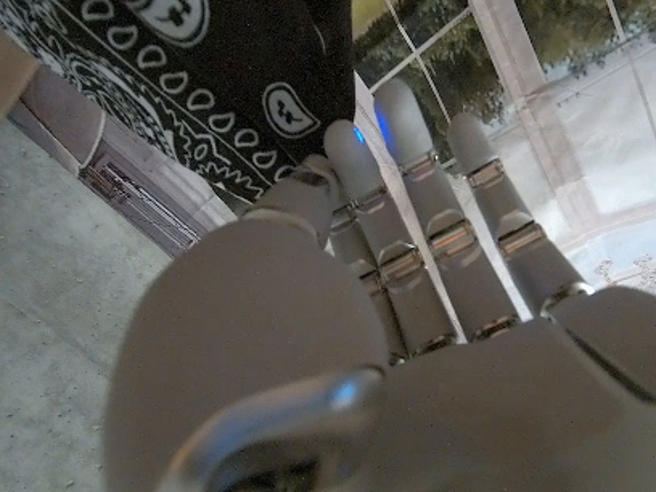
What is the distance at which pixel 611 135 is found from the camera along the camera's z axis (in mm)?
348

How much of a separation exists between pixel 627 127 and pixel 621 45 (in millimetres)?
77

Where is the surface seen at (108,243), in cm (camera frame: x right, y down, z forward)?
(-45.0, -0.3, 85.6)

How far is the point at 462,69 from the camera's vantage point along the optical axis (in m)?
0.412

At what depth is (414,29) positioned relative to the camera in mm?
422

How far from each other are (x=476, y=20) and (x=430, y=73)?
0.245 feet

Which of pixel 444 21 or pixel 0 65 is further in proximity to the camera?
pixel 0 65

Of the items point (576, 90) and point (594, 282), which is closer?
point (576, 90)

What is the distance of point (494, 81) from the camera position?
392 mm

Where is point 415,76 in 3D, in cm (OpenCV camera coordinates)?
(11.4, -19.9, 44.9)

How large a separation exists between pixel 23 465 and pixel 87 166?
45.4cm

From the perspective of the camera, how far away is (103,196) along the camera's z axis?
0.761 m

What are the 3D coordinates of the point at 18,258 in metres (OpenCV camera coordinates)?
(-0.531, 0.022, 0.741)

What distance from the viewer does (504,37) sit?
37.2 centimetres

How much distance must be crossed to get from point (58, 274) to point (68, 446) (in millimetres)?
283

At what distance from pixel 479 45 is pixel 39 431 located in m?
0.849

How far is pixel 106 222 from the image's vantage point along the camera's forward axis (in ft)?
2.854

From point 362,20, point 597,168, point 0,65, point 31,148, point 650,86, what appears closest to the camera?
point 650,86

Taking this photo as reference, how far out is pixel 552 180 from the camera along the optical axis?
39.7cm

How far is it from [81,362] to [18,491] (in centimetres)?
18.6

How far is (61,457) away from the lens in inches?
26.65

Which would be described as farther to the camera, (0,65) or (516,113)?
(0,65)

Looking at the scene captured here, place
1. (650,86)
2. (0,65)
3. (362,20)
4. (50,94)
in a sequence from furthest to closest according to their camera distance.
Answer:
(50,94)
(0,65)
(362,20)
(650,86)
